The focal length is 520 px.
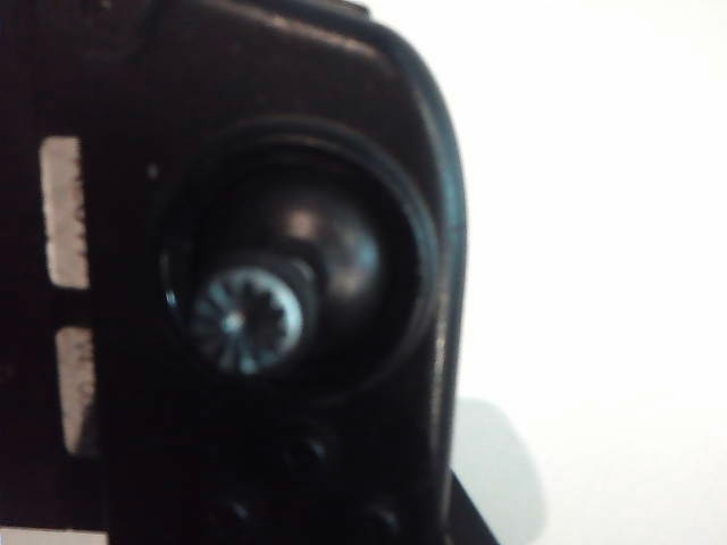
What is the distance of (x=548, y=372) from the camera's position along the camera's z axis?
0.331 ft

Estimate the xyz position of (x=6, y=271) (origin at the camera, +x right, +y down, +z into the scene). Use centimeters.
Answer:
(-4.8, 0.0, 6.9)

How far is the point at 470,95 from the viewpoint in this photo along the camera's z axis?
8.7 cm

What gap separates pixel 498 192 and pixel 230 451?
0.197 feet

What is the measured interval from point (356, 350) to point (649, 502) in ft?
0.280

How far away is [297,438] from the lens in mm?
64

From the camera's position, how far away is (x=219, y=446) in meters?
0.065

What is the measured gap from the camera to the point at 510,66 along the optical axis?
0.085 meters

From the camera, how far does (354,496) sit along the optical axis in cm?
6.5

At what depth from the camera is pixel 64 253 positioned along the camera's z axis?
66mm

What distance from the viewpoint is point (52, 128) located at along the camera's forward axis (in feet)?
0.203

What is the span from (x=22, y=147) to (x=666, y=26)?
95mm

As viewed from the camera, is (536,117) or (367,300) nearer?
(367,300)

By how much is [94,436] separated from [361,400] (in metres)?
0.038

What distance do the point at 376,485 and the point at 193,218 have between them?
0.130 ft

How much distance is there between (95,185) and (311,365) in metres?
0.033

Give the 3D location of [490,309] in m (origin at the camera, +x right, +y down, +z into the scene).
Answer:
(0.023, 0.007, 0.098)

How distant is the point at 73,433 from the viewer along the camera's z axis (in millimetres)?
73

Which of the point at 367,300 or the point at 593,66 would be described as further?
the point at 593,66

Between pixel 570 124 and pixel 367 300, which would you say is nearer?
pixel 367 300

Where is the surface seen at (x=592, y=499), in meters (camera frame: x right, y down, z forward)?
(0.047, 0.048, 0.109)
